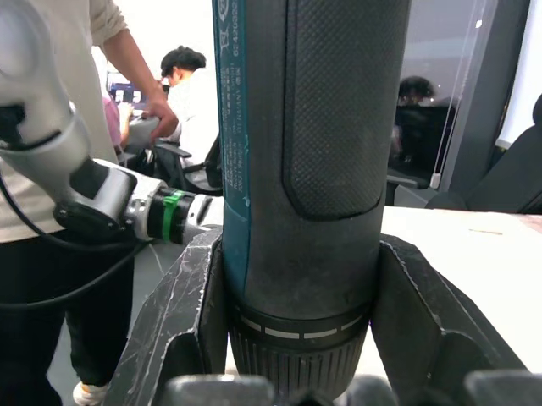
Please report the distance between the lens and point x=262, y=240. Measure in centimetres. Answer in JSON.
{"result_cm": 6.7}
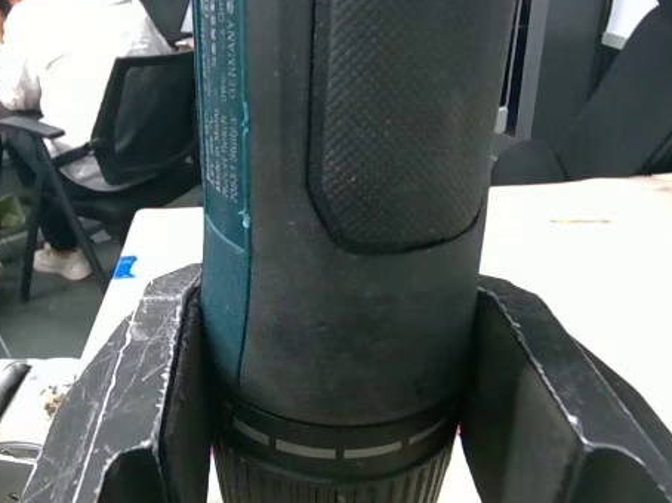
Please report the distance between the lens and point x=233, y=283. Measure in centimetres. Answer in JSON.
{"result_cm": 6.8}
